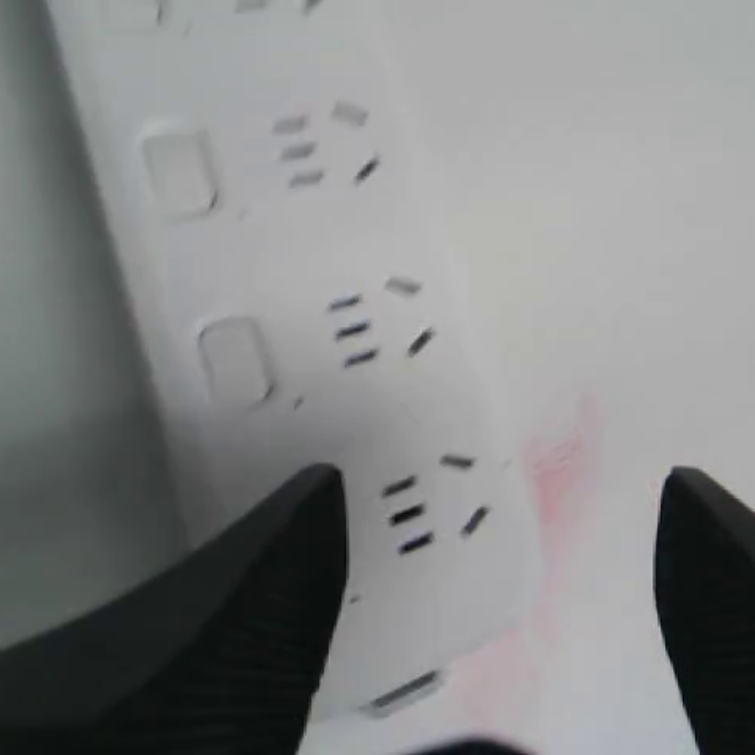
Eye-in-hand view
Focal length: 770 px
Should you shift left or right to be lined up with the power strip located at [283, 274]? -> Pretty sure it's left.
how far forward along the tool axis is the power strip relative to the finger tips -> About 2.6 inches along the axis.
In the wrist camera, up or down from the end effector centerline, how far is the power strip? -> Target offset 1.2 inches up.
